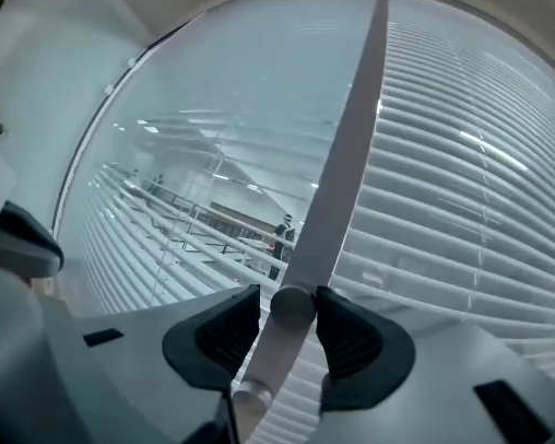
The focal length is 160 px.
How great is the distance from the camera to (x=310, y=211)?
0.130 m

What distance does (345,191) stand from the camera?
4.86 inches

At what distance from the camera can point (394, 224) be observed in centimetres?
11.9

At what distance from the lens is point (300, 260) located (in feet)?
0.413

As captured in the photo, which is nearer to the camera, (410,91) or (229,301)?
(229,301)

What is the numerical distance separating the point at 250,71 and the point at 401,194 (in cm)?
30.7

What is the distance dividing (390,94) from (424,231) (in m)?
0.150

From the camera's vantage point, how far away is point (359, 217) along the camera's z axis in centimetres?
12.7

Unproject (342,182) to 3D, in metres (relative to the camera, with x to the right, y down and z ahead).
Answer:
(0.053, -0.032, 0.126)

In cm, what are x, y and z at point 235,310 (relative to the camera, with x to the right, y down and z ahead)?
(-2.3, 4.8, 8.5)

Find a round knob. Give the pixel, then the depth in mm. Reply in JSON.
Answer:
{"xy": [292, 307], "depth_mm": 114}

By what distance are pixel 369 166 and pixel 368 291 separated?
105 millimetres

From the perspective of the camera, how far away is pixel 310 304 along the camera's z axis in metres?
0.111

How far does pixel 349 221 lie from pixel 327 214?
18mm

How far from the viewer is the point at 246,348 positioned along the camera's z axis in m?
0.093

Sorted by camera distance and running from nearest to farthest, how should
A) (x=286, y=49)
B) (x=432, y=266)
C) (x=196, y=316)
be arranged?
(x=196, y=316) → (x=432, y=266) → (x=286, y=49)

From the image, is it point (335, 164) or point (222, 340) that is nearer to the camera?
point (222, 340)

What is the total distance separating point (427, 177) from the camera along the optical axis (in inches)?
4.51
